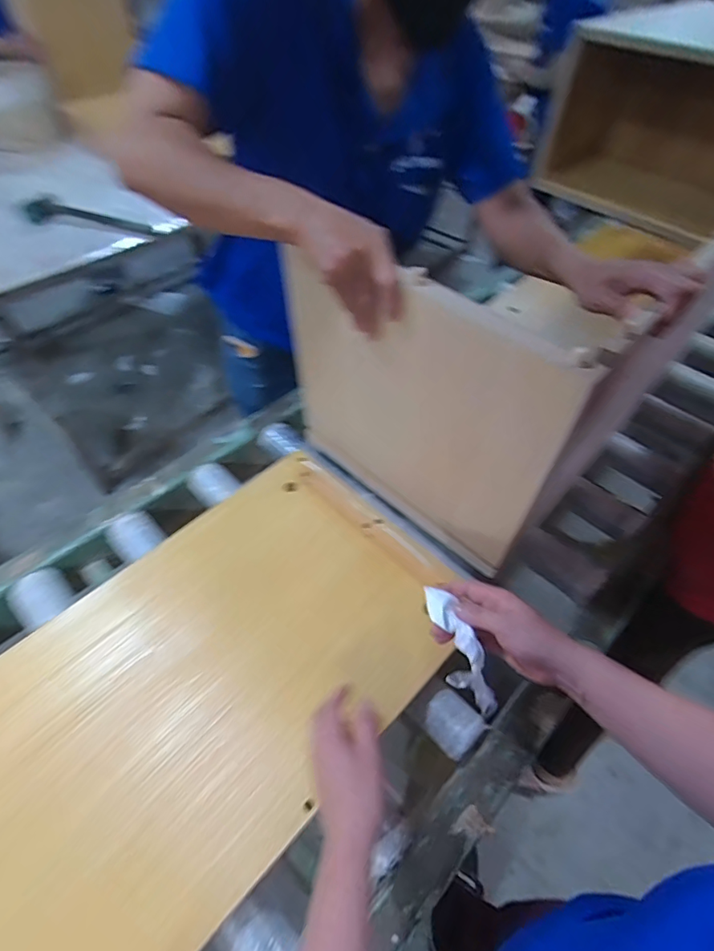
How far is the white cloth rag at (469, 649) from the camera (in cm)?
50.5
